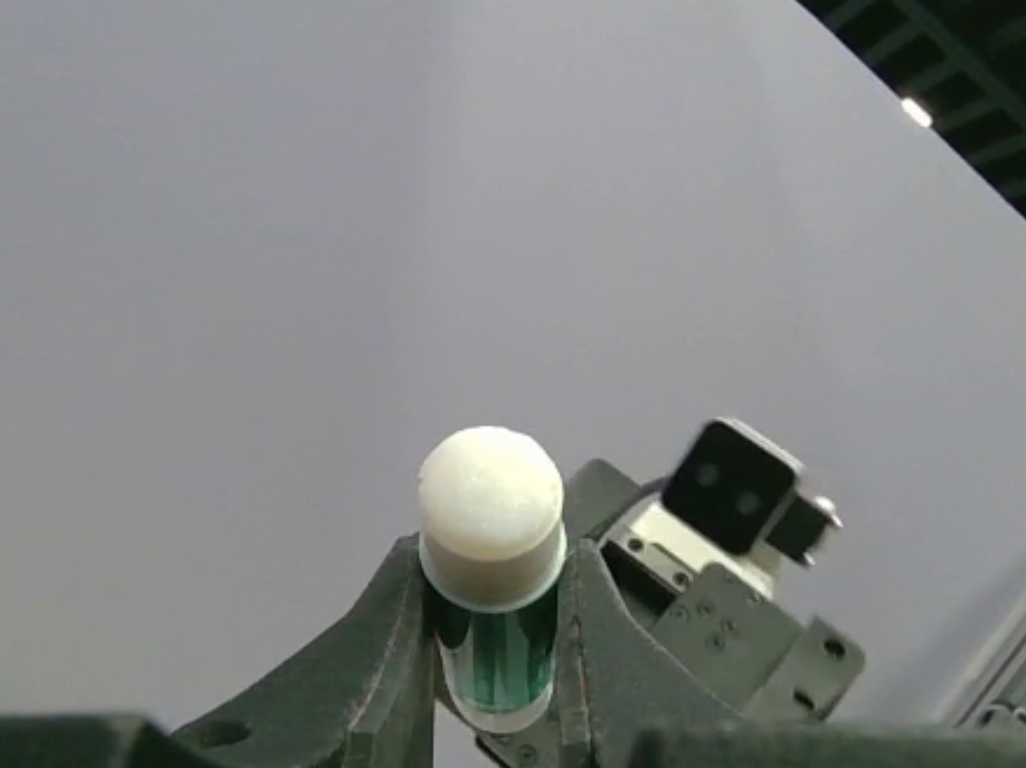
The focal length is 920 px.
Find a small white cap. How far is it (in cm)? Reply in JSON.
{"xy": [486, 488], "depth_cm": 11.4}
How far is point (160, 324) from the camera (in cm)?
72.8
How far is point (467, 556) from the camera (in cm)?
11.5
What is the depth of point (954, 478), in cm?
81.5
